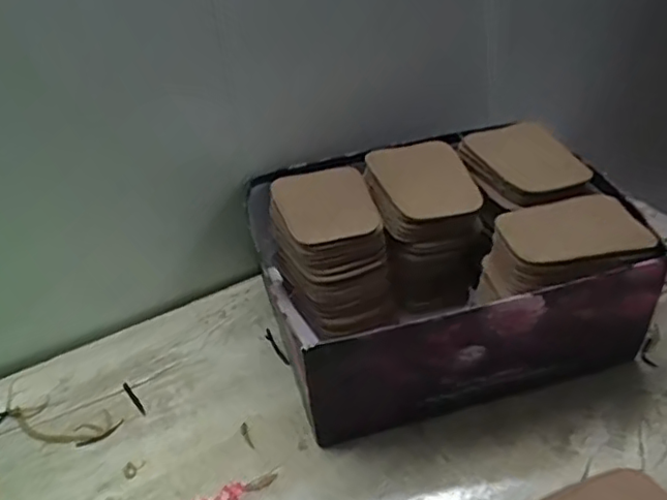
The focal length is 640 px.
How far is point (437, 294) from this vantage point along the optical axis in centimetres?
68.1

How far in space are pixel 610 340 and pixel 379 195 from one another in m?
0.24

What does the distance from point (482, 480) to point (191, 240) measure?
39.7 cm

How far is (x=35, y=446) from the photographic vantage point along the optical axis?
55.0 cm

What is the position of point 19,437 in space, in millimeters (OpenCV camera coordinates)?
(-276, 165, 558)

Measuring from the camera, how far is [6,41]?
684 millimetres

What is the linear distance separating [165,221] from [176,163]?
73 millimetres

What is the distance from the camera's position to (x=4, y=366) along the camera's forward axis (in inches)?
31.22

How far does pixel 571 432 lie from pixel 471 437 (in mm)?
83

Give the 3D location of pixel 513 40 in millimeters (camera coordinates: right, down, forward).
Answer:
(204, -238, 723)

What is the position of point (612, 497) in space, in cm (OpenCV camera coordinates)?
(16.6, 14.7, 37.8)

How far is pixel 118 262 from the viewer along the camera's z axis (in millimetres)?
756

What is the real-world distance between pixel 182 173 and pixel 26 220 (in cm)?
22.3

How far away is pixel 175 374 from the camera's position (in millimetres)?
602

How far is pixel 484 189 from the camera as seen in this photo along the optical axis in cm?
63.1

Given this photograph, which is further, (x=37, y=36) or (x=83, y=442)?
(x=37, y=36)

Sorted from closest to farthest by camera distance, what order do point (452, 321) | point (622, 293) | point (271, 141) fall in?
point (452, 321) < point (622, 293) < point (271, 141)

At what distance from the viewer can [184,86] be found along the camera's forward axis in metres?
0.63

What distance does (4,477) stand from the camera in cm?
52.8

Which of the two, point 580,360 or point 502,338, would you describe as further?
point 580,360

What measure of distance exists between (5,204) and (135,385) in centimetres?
31.4

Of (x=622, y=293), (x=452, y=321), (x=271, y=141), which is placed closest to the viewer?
(x=452, y=321)

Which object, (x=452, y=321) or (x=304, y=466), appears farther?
(x=304, y=466)
